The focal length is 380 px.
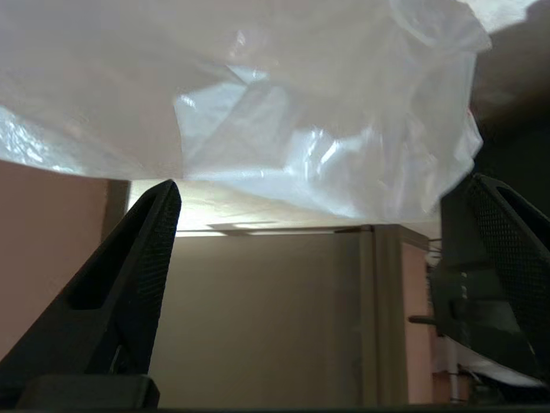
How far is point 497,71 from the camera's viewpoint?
0.32 m

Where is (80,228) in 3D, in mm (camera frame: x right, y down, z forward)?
(-187, 22, 378)

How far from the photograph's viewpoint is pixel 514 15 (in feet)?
0.87

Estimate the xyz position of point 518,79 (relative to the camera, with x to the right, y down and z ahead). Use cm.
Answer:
(20.8, -10.8, 32.1)

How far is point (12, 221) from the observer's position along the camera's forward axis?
0.34 m

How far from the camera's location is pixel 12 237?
336mm

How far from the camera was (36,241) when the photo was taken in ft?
1.15

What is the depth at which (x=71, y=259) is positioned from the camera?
0.37 m

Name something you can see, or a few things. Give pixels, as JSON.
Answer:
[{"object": "new bag", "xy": [265, 110]}]

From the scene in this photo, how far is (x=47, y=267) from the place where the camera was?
35.3 cm

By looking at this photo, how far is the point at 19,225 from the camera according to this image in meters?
0.34
